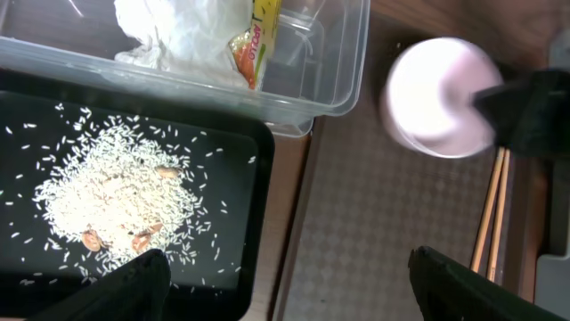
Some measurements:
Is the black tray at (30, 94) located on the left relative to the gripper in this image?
Yes
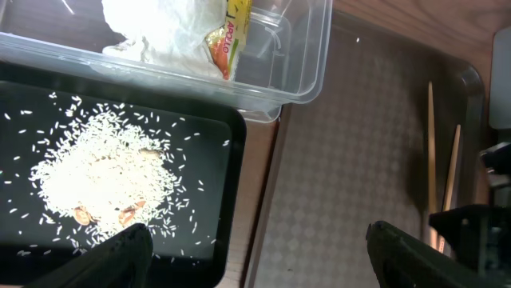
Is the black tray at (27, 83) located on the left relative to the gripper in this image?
Yes
